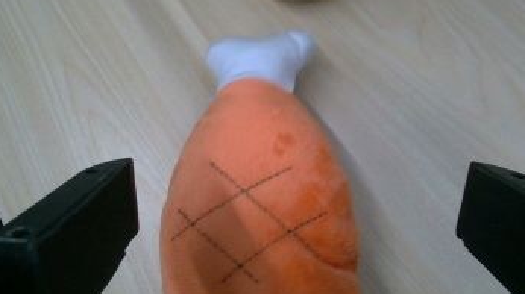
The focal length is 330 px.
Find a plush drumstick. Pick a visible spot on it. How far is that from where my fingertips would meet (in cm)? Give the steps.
Where the fingertips would meet: pixel (289, 163), depth ≈ 11.2 cm
Plush drumstick: pixel (266, 212), depth ≈ 11.5 cm
Forward = object depth − fingertip depth = 11.5 − 11.2 = 0.3 cm
Right of the fingertips ≈ -0.8 cm
Down from the fingertips ≈ 1.7 cm
Distance = √(forward² + right² + down²) = √(0.3² + (-0.8)² + 1.7²) = 1.9 cm
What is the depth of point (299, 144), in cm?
12.6
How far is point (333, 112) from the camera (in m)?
0.173
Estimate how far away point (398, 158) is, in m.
0.162
